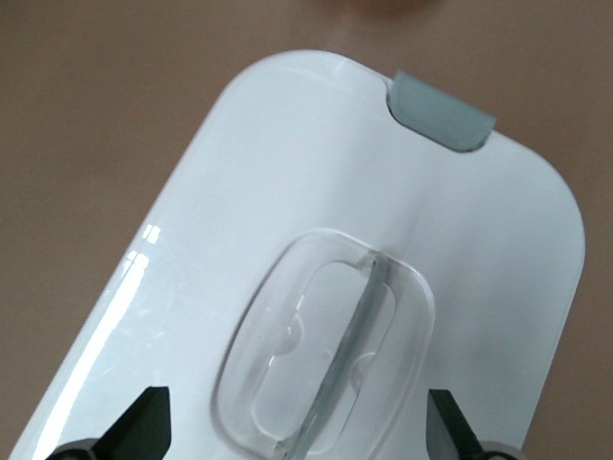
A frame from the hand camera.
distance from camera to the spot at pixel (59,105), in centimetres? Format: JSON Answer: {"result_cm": 39.6}
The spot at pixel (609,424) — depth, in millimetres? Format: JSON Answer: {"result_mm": 371}
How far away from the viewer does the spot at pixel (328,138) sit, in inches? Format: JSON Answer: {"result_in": 9.8}
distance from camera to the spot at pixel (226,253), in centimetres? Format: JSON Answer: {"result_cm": 23.6}
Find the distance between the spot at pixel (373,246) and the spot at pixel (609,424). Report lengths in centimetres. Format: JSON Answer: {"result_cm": 31.4}
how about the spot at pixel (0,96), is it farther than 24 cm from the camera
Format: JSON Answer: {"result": true}
